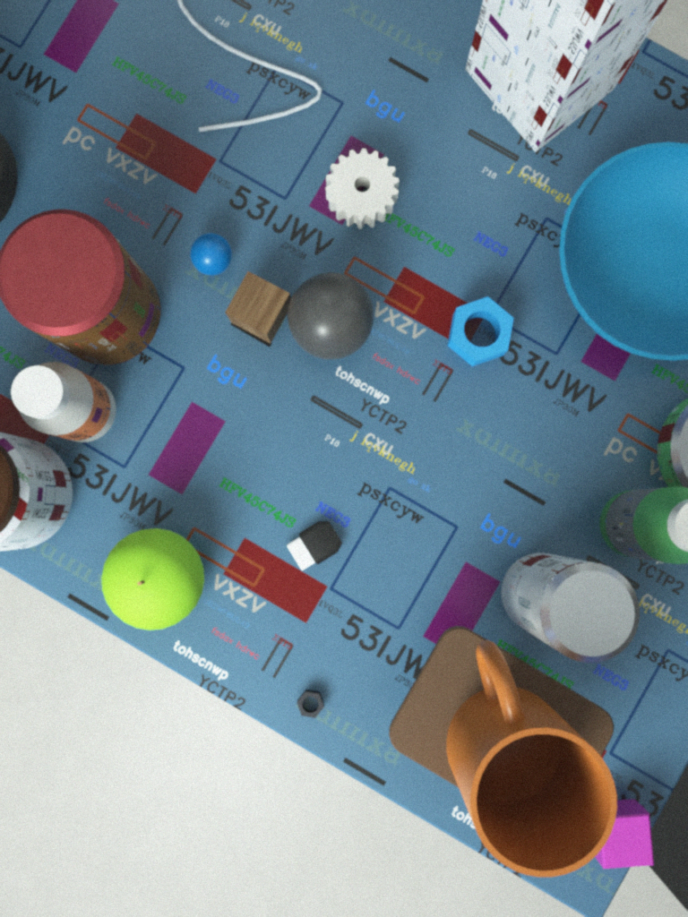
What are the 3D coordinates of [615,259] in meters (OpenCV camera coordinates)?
(0.186, -0.136, 0.629)

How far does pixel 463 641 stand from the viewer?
1.793 feet

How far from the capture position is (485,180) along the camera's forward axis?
0.637 metres

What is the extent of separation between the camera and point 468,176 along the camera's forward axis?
637 millimetres

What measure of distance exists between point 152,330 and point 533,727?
1.164 ft

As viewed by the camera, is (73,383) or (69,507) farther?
(69,507)

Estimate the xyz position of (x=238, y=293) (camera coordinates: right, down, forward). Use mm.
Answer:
(-69, -108, 601)

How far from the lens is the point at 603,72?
570 mm

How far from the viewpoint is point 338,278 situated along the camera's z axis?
58.5 centimetres

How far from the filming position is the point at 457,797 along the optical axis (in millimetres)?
611

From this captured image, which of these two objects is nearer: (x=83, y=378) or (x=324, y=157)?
(x=83, y=378)

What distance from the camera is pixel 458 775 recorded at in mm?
485

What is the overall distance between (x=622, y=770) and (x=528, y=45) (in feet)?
1.524

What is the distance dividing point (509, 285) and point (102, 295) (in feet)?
0.904

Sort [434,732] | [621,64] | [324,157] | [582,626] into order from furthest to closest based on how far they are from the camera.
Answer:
1. [324,157]
2. [621,64]
3. [434,732]
4. [582,626]

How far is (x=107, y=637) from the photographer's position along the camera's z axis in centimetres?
146.8

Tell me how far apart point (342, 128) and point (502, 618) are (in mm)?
355
